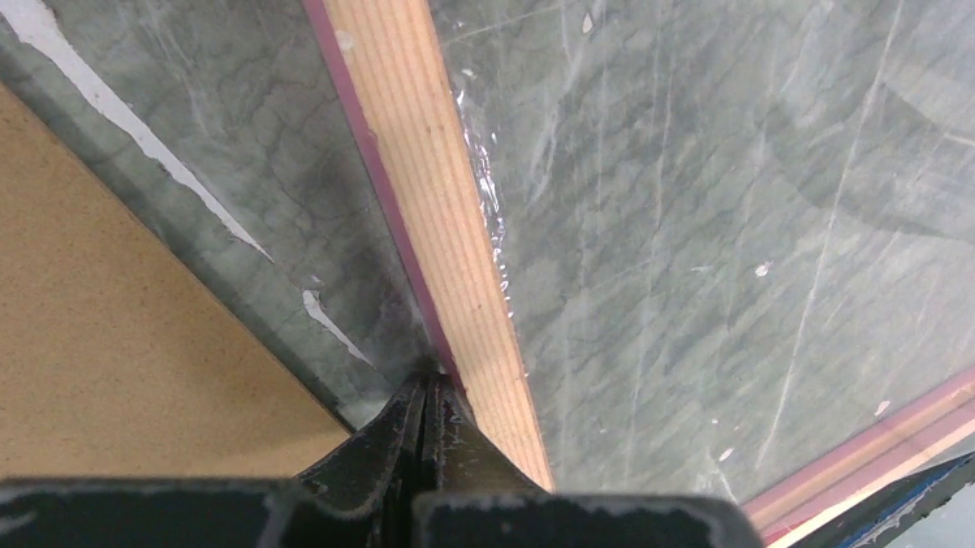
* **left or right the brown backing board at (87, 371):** left
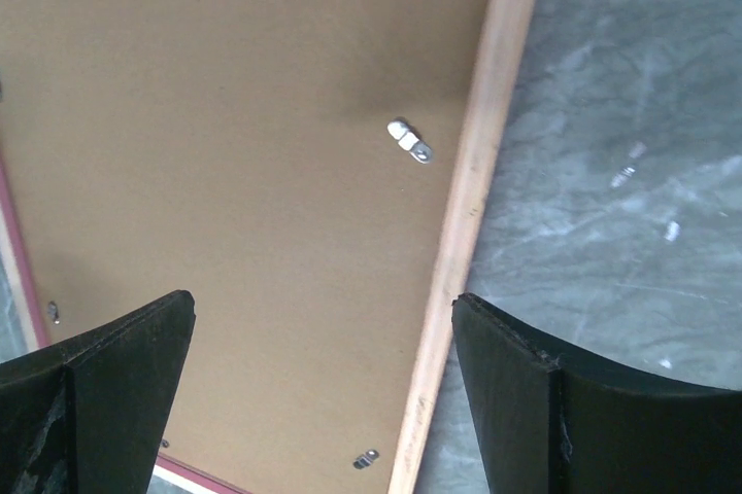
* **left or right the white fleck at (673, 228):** right
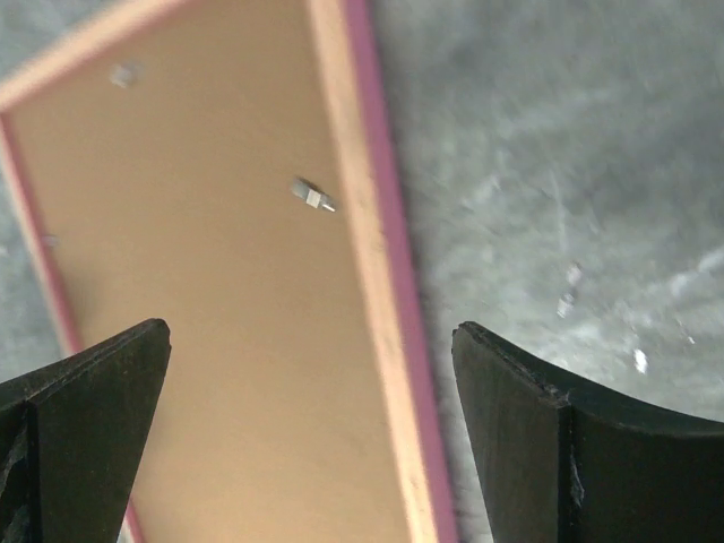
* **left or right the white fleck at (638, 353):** right
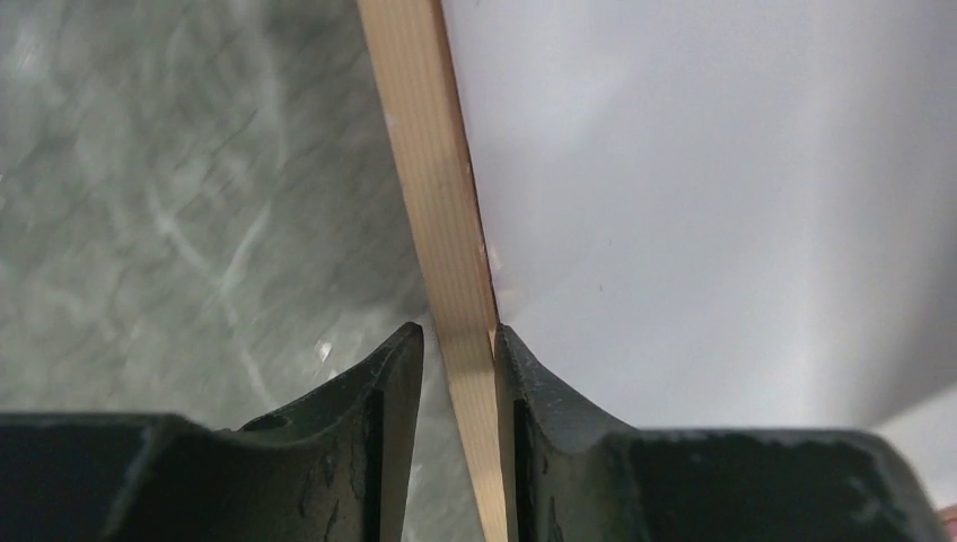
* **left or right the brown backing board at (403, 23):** left
